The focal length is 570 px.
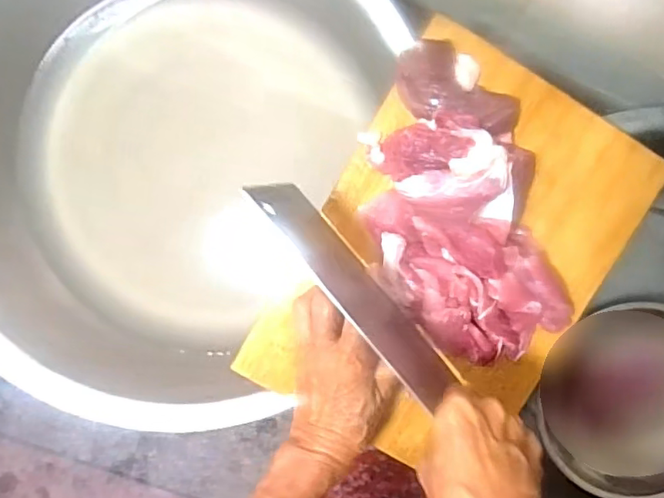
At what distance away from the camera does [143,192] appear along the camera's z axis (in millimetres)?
604

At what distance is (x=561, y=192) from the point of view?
0.431 meters

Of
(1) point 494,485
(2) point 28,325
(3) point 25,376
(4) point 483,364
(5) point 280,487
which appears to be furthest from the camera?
(2) point 28,325

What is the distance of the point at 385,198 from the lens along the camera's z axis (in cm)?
45.0

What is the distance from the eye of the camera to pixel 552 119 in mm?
424

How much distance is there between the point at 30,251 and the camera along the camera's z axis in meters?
0.596

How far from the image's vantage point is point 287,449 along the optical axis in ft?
1.425

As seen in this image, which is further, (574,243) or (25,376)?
(25,376)

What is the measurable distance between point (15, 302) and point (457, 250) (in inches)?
16.07

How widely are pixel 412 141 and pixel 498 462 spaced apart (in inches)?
9.24

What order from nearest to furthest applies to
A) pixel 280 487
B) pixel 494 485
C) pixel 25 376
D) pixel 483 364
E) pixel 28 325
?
pixel 494 485 → pixel 280 487 → pixel 483 364 → pixel 25 376 → pixel 28 325

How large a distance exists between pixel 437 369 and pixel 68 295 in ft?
1.200

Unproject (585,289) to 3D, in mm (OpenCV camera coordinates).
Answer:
(210, 33, 437)

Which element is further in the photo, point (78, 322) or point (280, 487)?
point (78, 322)

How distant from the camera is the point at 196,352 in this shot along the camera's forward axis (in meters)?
0.621

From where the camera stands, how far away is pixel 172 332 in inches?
24.42

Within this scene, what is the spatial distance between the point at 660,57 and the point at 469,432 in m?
0.307

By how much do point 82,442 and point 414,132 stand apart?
1.091 metres

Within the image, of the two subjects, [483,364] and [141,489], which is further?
[141,489]

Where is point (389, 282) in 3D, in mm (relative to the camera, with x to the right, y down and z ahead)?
(49, 27, 452)

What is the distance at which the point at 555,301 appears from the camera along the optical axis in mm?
422

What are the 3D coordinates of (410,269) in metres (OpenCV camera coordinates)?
(0.064, 0.016, 0.441)

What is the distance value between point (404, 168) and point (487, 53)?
0.110m
